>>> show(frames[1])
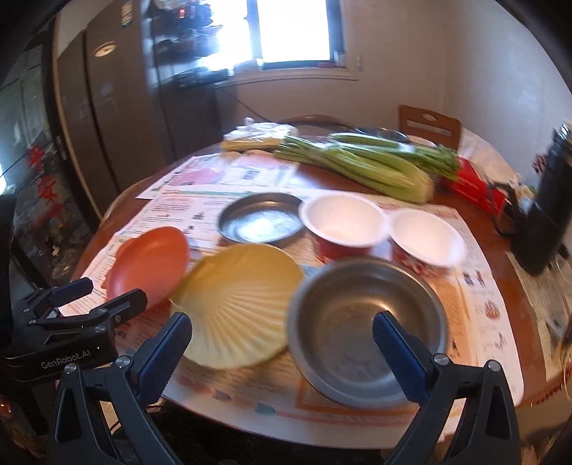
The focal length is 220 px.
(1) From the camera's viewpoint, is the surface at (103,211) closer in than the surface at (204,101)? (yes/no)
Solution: No
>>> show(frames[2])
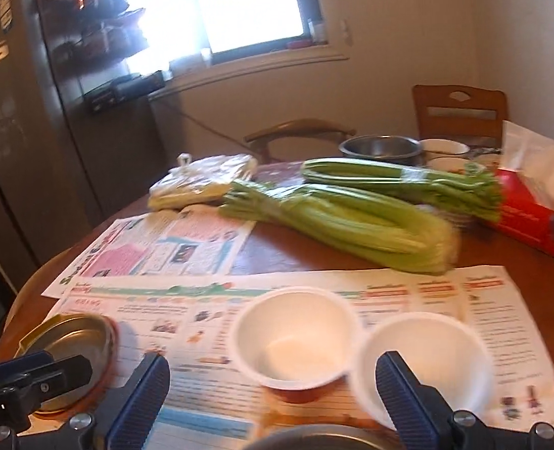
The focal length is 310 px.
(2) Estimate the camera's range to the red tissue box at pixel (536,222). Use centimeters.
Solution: 30.6
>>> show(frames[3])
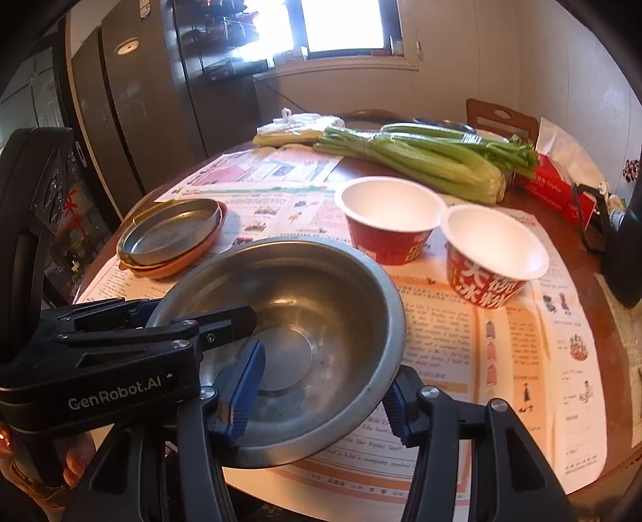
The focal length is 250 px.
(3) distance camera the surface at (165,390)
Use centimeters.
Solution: 6.5
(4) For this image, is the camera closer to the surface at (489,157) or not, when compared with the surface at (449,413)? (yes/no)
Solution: No
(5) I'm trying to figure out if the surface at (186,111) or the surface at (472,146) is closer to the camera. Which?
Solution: surface at (472,146)
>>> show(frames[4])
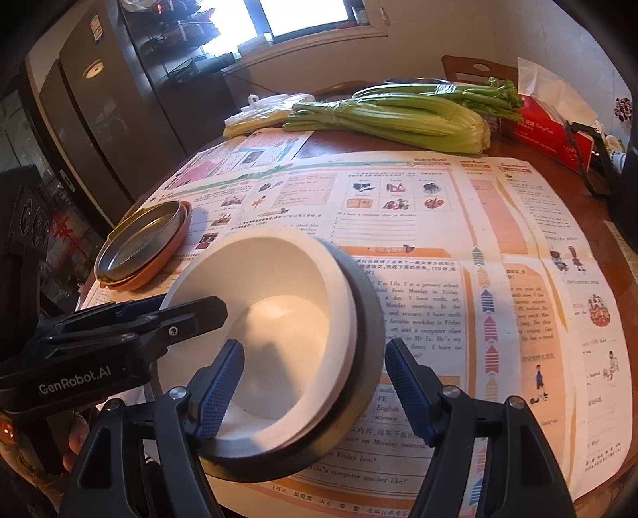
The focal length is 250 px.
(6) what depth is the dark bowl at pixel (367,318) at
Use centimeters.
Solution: 10.0
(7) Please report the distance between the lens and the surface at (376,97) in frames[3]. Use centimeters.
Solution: 102.4
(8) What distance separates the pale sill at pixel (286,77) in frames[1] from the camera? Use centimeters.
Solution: 104.8
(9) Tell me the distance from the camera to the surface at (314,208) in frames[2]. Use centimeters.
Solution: 41.8
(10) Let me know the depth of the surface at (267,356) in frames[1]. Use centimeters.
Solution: 15.8
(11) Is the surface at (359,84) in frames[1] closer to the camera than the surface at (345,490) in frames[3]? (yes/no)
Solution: No
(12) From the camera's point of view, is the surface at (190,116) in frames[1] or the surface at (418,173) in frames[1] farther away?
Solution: surface at (190,116) in frames[1]
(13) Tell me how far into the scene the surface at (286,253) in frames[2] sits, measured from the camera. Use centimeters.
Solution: 41.9
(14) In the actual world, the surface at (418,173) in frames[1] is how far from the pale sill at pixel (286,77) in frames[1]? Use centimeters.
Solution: 120.1
